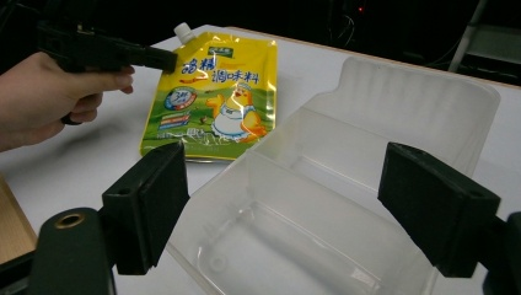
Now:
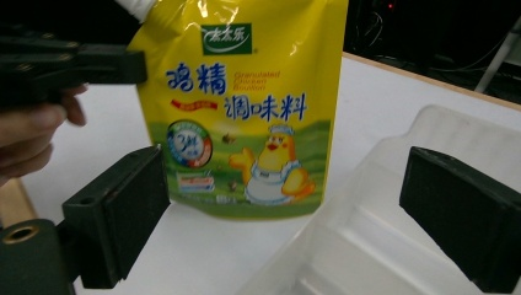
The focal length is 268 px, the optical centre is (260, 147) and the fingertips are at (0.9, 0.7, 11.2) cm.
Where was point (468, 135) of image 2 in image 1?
[382, 78]
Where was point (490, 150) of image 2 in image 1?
[400, 88]
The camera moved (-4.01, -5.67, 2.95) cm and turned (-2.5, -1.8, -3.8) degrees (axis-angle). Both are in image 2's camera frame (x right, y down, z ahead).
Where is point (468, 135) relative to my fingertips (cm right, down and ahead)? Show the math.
Same point in image 1: (382, 78)
Lens distortion: small
With the camera's turn undone = (382, 78) rotated by (2.5, 1.8, 3.8) degrees = (399, 73)
Disparity in x = 399 - 468 = -69 px
Pixels from centre = 399 - 260 = 139 px
Depth = (focal length * move right - pixels from centre * move ahead) / disparity = (268 * (-4.01) - 139 * 2.95) / (-69) = (-1074.68 - 410.05) / (-69) = -1484.73 / (-69) = 21.5 cm
Right of the camera ≈ 17.0 cm
Down from the camera ≈ -0.9 cm
Offset = (right, down, depth) - fingertips = (17.0, -0.9, 21.5) - (0.9, 0.7, 11.2) = (16.1, -1.6, 10.3) cm
Would closing now pinch that exact spot? no
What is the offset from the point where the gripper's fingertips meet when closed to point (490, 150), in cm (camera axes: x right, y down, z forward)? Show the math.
Same point in image 1: (400, 88)
Lens distortion: small
With the camera's turn undone = (400, 88) rotated by (2.5, 1.8, 3.8) degrees = (416, 84)
Disparity in x = 416 - 490 = -74 px
Pixels from centre = 416 - 260 = 156 px
Depth = (focal length * move right - pixels from centre * move ahead) / disparity = (268 * (-4.01) - 156 * 2.95) / (-74) = (-1074.68 - 460.2) / (-74) = -1534.88 / (-74) = 20.7 cm
Right of the camera ≈ 18.0 cm
Down from the camera ≈ 0.3 cm
Offset = (right, down, depth) - fingertips = (18.0, 0.3, 20.7) - (0.9, 0.7, 11.2) = (17.1, -0.4, 9.5) cm
Would closing now pinch that exact spot? no
